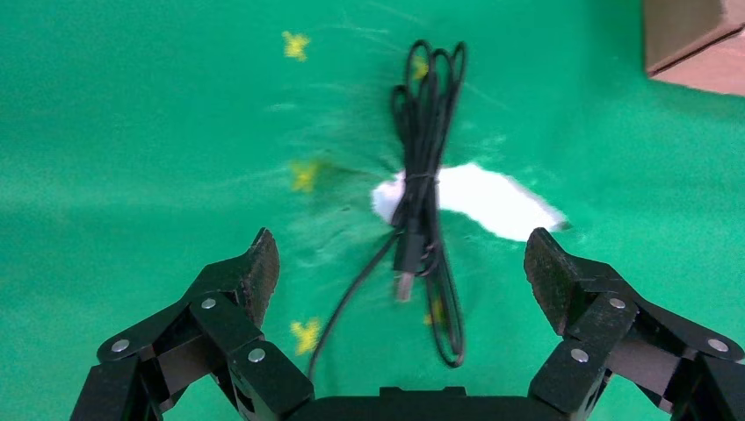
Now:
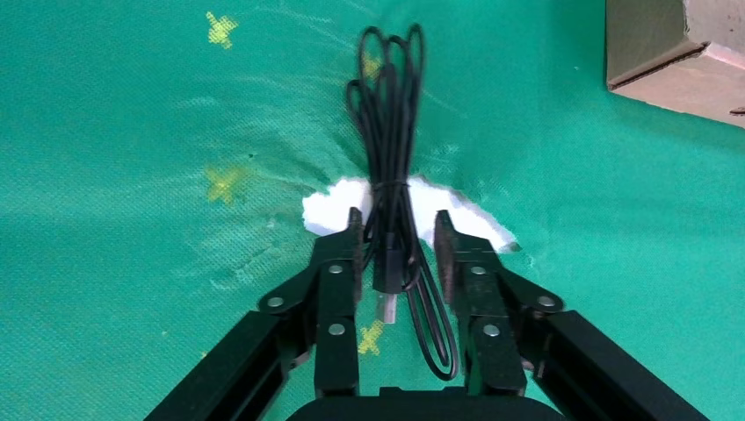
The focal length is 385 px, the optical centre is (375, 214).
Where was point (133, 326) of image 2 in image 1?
hidden
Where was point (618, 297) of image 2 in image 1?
[673, 273]
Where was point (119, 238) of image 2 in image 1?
[220, 224]
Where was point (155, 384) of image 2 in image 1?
hidden
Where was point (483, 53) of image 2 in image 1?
[525, 50]
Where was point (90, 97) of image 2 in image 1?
[194, 107]
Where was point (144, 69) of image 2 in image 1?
[236, 82]
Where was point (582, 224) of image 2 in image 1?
[631, 204]
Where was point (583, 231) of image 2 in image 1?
[632, 209]
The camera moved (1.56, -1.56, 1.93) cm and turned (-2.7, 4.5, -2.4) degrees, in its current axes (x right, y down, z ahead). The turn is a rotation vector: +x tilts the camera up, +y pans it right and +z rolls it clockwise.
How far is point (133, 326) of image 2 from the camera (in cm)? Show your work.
In image 1: hidden, so can't triangulate
Depth by eye ≈ 14.3 cm
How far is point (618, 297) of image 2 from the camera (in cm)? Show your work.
In image 1: (673, 273)
Lens distortion: small
With the camera's turn undone = (673, 273) rotated by (2.7, -4.5, 2.4) degrees = (623, 263)
Parallax in y = 263 - 297 = -34 px
Pixels from centre = 263 - 214 = 49 px
Depth = (focal length * move down - pixels from centre * move ahead) / parallax = (385 * (-1.56) - 49 * 1.93) / (-34) = (-600.6 - 94.57) / (-34) = -695.17 / (-34) = 20.4 cm
